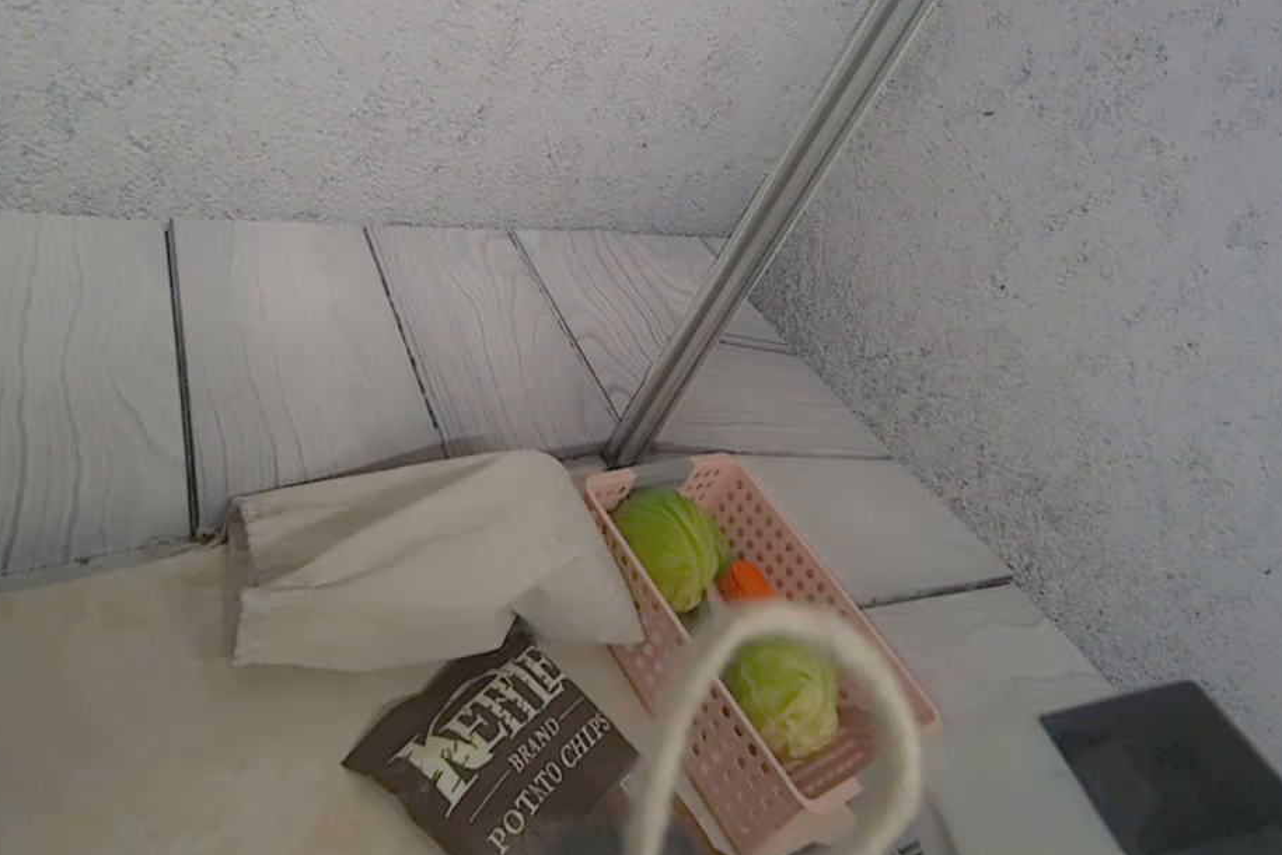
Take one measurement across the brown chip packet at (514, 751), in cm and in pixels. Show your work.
True span ≈ 14.1 cm
Opposite edges: (431, 836), (577, 687)
Apparent span = √((577 - 431)² + (836 - 687)²) = 209 px
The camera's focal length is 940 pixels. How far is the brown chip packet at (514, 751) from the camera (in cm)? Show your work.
Distance from the camera = focal length · true span / apparent span = 940 · 14.1 / 209 = 63.4 cm
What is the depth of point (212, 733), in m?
0.545
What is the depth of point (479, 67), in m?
0.603
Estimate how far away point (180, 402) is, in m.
0.567
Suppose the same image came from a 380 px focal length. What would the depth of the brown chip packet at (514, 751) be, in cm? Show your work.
Distance from the camera = focal length · true span / apparent span = 380 · 14.1 / 209 = 25.6 cm
